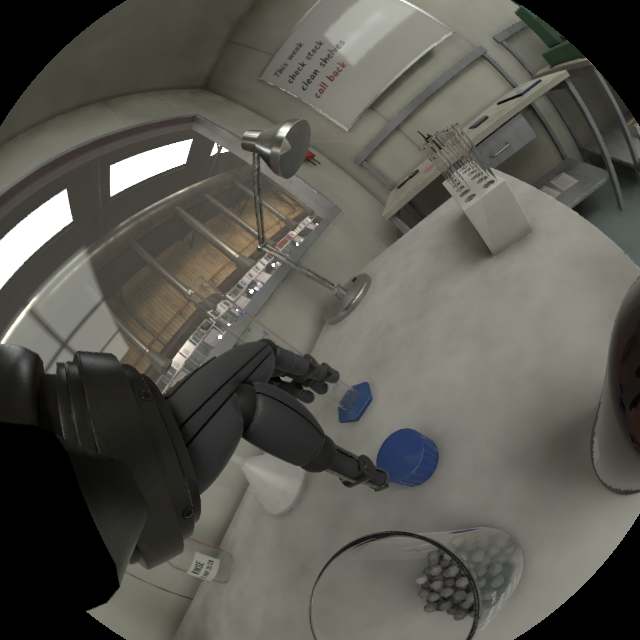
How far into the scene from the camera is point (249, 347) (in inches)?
4.00

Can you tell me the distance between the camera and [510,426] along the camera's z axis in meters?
0.106

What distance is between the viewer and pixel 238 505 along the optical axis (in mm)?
324

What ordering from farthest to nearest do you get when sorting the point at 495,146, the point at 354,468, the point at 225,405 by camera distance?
the point at 495,146, the point at 354,468, the point at 225,405

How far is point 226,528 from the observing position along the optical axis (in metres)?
0.283

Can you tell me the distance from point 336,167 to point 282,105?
2.274 ft

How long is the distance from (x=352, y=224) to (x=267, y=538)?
118.9 centimetres

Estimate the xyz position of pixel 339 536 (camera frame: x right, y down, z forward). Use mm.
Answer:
(19, 207, 144)

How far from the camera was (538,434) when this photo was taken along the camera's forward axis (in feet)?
0.271

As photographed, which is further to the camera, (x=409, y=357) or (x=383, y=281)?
(x=383, y=281)

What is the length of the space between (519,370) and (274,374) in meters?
0.188

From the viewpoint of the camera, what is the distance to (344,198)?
1.172 metres

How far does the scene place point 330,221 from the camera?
93.6 cm

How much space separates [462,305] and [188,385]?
0.271 meters

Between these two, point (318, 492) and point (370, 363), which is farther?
point (370, 363)

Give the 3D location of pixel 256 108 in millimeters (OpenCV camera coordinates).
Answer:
(-507, -1690, 1185)

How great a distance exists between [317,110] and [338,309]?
1.570m

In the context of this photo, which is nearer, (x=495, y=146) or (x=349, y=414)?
(x=349, y=414)

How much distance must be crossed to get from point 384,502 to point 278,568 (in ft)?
0.559

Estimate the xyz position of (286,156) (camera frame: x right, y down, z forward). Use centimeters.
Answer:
(-7.6, -37.2, 41.6)

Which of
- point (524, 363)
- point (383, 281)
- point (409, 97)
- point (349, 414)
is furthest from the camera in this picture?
point (409, 97)

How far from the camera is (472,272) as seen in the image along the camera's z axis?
24.2cm

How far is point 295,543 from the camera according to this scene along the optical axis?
167 millimetres
